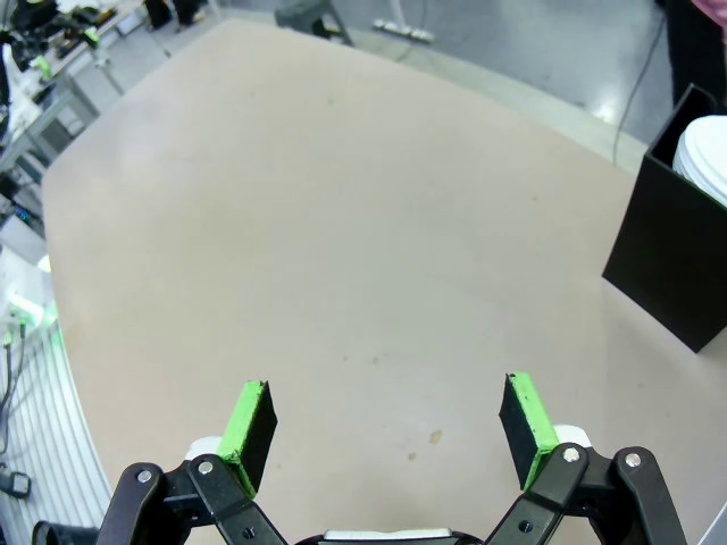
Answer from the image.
If you measured from the camera, would the surface at 14,312 or the surface at 227,32 be closer?
surface at 14,312
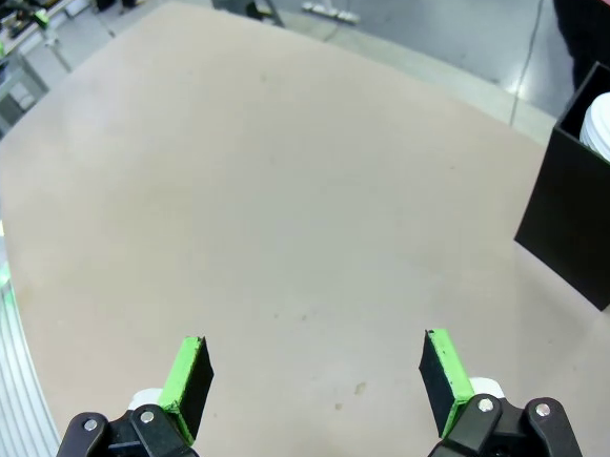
If you measured from the camera, would the surface at 410,97 or the surface at 303,330 be closer?
surface at 303,330
